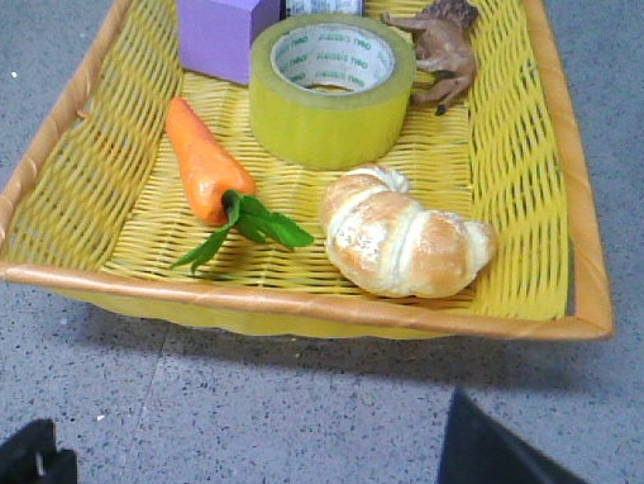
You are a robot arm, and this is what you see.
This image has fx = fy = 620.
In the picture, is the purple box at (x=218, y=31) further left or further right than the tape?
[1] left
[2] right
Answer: [1] left
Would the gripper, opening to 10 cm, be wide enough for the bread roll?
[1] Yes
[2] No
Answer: [1] Yes
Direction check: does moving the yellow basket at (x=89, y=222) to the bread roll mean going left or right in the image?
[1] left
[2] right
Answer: [2] right
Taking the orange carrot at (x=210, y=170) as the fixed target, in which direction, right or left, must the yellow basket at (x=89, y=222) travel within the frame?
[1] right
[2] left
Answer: [1] right
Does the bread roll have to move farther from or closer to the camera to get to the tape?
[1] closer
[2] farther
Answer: [2] farther
